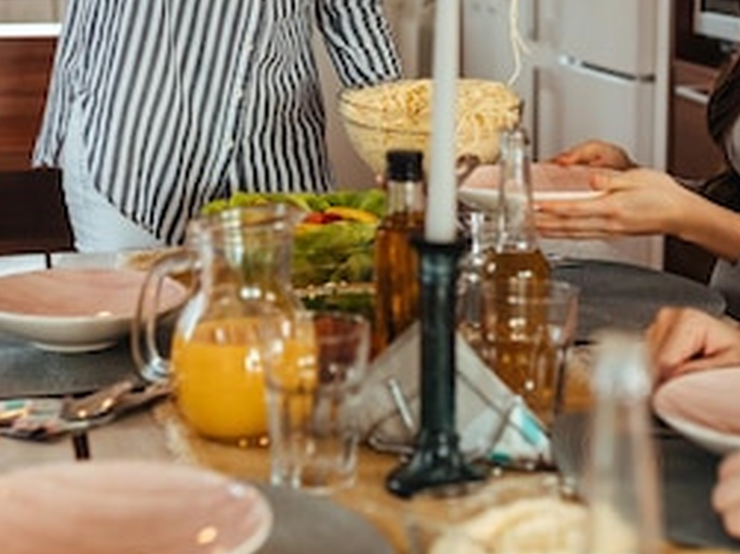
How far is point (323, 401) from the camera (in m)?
1.27
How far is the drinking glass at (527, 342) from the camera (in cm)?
147.8
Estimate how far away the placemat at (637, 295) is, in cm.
194.2
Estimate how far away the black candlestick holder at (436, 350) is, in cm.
125.5
